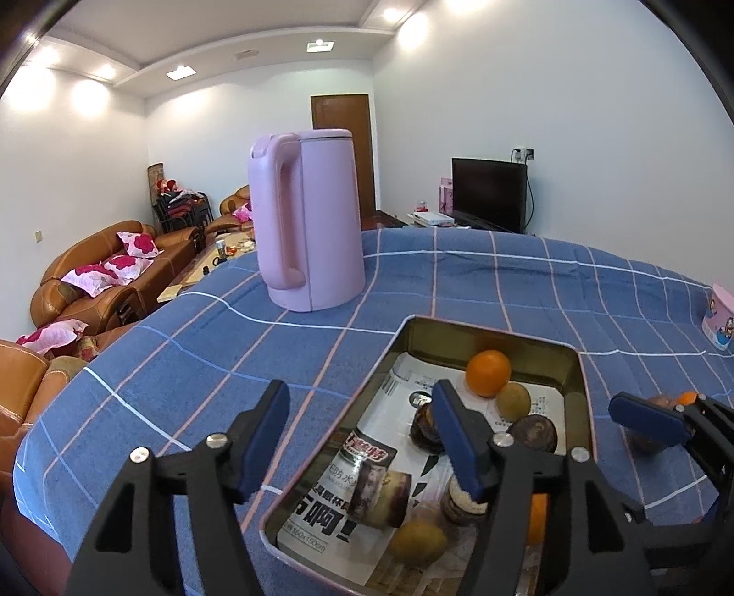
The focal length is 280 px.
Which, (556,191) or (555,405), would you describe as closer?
(555,405)

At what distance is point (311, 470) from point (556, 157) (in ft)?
5.690

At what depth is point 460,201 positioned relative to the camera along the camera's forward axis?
1.899 metres

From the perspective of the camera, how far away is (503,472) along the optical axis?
0.198ft

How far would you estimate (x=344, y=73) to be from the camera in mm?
3080

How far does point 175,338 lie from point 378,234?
329mm

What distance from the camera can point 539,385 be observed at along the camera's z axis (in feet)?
0.647

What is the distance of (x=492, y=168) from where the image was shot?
4.783 ft

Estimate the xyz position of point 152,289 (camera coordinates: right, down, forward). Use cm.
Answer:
(-157.7, -18.0, 171.8)

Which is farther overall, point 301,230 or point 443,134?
point 443,134

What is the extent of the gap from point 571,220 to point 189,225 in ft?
13.005

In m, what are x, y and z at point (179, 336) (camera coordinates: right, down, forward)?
(-0.197, 0.025, 0.262)

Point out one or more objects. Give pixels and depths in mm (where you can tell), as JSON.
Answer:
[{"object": "pink cup", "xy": [720, 316]}, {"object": "TV", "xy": [488, 192], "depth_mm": 1568}, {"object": "blue checked cloth", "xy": [184, 348], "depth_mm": 254}, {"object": "tall pink kettle", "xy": [308, 220], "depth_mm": 288}]

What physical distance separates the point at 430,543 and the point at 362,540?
40 millimetres

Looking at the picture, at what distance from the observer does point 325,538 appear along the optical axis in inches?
4.52

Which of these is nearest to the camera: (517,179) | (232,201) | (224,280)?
(224,280)

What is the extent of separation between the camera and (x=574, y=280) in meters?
0.322

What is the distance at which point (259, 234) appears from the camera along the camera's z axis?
9.45 inches
